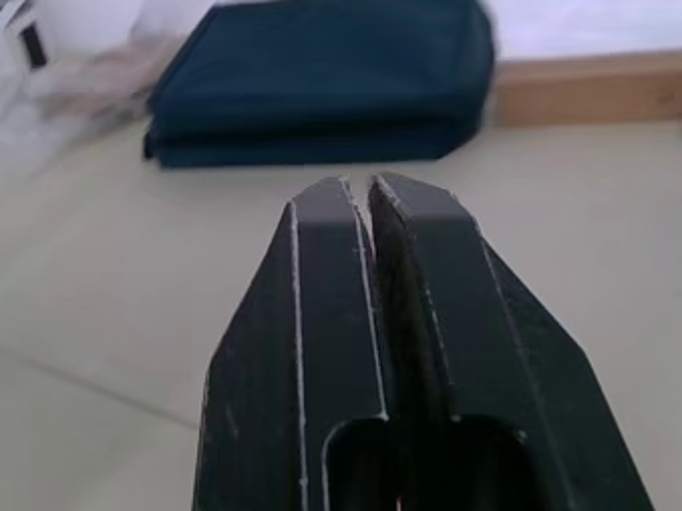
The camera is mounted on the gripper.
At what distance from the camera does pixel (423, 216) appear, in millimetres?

79 millimetres.

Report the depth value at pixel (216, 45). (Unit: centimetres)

55.0 centimetres from the camera.

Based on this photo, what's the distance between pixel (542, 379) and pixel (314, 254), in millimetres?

Best guess: 23 millimetres.

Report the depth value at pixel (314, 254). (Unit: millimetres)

76 millimetres, roughly.

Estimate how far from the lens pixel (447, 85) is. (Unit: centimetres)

Approximately 45.8 centimetres.

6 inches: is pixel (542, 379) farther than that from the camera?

no

